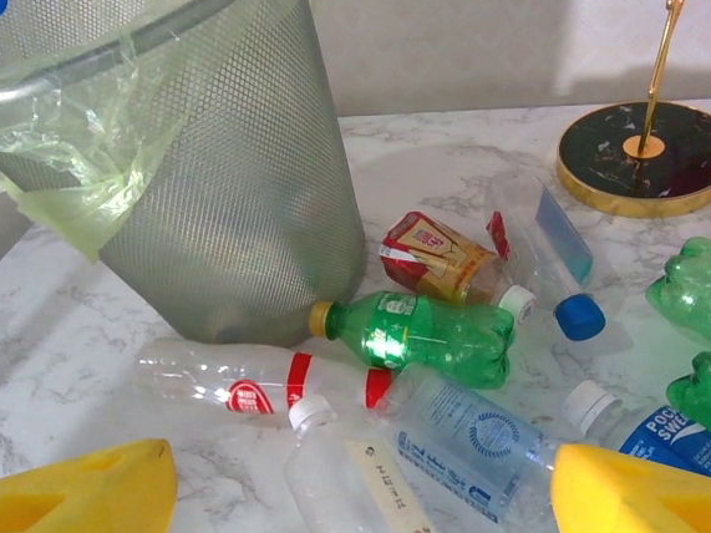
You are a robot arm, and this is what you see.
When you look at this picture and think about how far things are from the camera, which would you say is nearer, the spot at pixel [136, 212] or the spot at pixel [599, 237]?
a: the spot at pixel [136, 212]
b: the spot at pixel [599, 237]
a
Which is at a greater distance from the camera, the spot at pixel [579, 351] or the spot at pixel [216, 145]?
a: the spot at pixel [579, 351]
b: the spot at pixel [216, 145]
a
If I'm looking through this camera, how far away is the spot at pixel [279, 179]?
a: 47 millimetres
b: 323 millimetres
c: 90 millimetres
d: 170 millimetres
b
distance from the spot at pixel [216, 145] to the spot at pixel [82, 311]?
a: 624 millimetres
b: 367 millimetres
b
